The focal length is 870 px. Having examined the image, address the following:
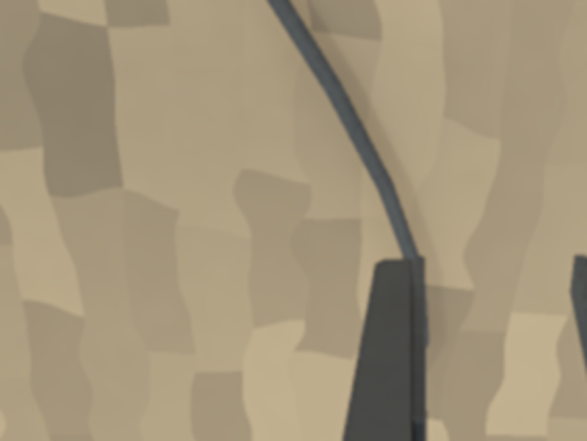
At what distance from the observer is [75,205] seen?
0.171m

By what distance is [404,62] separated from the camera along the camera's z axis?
14.6 cm

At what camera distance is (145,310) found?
0.612ft

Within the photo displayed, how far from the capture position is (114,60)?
15.2 cm

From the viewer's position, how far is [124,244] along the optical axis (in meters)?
0.176

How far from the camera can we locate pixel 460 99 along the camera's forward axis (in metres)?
0.149

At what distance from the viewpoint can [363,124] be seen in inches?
6.06

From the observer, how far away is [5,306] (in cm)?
18.9
